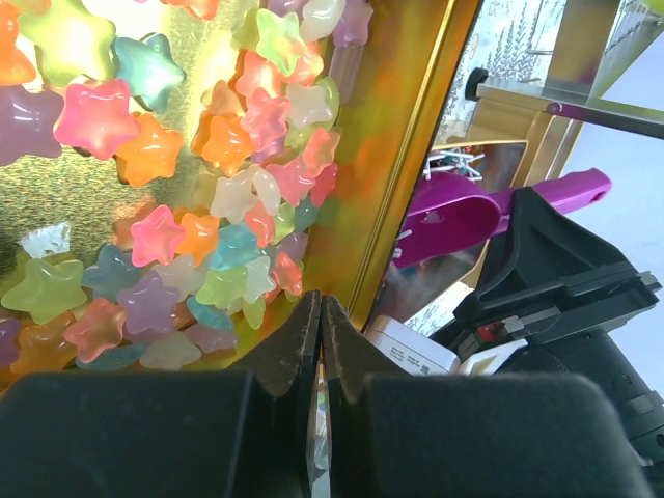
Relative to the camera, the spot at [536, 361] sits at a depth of 186 millimetres.
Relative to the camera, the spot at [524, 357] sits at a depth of 186 millimetres.
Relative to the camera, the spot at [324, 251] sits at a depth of 207 millimetres.
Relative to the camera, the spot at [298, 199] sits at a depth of 180 millimetres.
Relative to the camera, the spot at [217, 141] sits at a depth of 142 millimetres.
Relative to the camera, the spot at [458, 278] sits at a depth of 331 millimetres.
